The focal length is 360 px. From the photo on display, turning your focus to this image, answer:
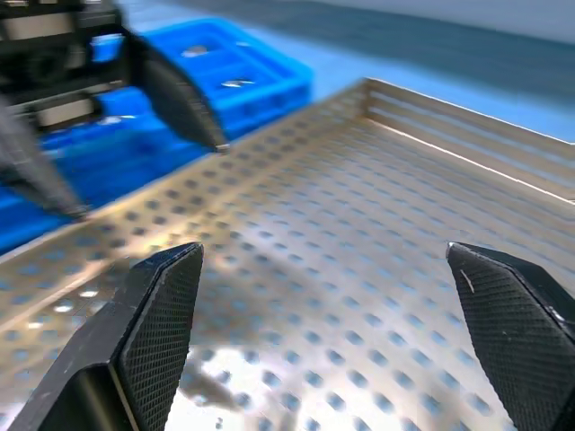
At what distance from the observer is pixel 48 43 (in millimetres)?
131

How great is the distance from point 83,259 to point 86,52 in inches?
4.65

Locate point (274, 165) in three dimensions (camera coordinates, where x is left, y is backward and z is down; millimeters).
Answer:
(7, -282, -40)

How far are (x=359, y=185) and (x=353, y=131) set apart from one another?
7.7 centimetres

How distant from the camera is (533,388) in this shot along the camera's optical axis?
0.222 feet

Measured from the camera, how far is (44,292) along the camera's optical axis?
19.6 centimetres

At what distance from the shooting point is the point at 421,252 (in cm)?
20.9

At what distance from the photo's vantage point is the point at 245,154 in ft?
0.85

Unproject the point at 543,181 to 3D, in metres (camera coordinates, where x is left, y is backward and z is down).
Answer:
(-0.183, -0.245, -0.024)

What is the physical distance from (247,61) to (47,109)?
0.839 ft

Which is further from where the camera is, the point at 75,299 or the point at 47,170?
the point at 75,299

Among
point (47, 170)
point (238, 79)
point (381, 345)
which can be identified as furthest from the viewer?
point (238, 79)

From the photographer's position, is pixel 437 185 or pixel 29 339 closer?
pixel 29 339

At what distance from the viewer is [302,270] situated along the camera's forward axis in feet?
0.68

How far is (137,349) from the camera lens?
2.45 inches

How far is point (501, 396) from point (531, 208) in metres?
0.20

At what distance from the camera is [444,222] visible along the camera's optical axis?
0.23m

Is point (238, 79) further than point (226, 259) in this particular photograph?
Yes

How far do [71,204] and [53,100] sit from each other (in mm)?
59

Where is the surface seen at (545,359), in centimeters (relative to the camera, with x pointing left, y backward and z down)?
(-4.9, -6.5, 2.7)

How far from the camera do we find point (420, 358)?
0.537ft

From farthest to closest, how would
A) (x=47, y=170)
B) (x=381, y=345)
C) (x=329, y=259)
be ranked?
(x=329, y=259) > (x=381, y=345) > (x=47, y=170)

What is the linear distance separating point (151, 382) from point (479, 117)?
0.29 meters
